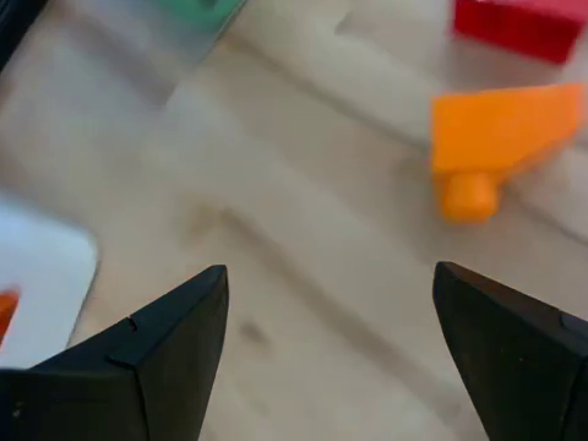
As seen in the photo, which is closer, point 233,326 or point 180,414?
point 180,414

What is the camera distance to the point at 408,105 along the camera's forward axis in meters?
0.23

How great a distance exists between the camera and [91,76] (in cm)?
33.8

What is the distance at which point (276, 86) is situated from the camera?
10.43 inches

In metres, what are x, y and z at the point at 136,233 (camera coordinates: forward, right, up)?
(0.286, -0.112, -0.009)

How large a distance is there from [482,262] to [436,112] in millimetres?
78

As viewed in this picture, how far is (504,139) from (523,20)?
64 millimetres

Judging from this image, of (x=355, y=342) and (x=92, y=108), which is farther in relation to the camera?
(x=92, y=108)

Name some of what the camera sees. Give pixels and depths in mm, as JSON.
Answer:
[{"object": "orange block", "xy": [500, 132], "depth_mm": 176}]

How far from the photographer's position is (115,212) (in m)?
0.30

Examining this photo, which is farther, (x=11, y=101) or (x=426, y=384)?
(x=11, y=101)

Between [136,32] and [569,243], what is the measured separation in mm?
340

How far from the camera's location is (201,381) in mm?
85

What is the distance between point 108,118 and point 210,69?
0.319 ft

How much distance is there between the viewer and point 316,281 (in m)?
0.23

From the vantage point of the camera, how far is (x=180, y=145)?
286 millimetres

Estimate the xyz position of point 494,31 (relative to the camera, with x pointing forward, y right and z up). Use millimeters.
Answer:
(205, 105, 99)

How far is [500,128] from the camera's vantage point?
0.18 meters
